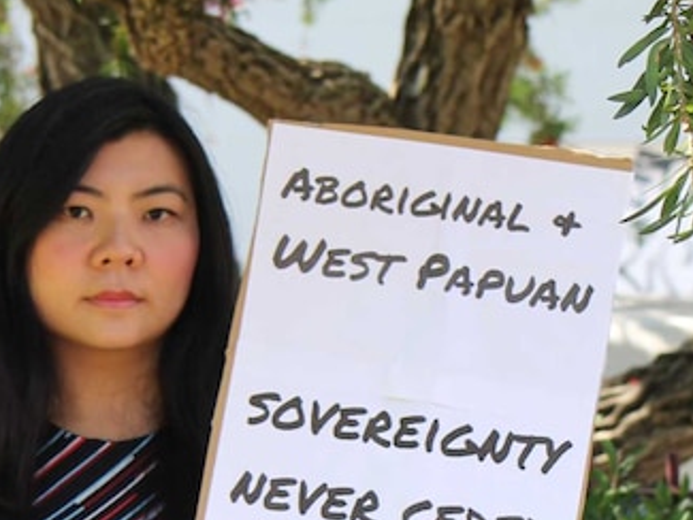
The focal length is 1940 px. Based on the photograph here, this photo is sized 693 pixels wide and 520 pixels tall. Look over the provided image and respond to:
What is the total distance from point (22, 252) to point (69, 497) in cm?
30

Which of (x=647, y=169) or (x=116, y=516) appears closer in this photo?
(x=116, y=516)

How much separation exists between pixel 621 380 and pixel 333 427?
3.20 meters

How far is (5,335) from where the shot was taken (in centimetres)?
235

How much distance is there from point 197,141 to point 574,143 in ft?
32.1

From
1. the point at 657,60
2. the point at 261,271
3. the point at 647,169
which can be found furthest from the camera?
the point at 647,169

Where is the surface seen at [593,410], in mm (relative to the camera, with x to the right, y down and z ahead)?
(274, 167, 2192)

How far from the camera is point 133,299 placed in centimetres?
228

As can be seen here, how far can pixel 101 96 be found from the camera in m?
2.31

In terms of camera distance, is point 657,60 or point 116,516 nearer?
point 657,60

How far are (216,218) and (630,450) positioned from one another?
2.81 m

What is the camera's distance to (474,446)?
7.17 feet

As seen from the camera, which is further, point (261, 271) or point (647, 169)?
point (647, 169)

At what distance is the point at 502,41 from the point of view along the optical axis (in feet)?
16.1

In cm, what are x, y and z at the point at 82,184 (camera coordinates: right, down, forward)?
(-31, -9, 227)

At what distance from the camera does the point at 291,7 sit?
13.0 metres

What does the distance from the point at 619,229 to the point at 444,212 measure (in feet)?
0.65

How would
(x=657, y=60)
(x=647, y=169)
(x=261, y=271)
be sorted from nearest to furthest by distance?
(x=657, y=60), (x=261, y=271), (x=647, y=169)

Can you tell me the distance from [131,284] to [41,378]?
0.18 metres

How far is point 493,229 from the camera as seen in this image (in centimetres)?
222

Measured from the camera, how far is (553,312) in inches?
86.7

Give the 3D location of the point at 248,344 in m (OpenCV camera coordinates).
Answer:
(-0.11, 0.10, 2.20)

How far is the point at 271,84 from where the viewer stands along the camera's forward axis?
4901 mm
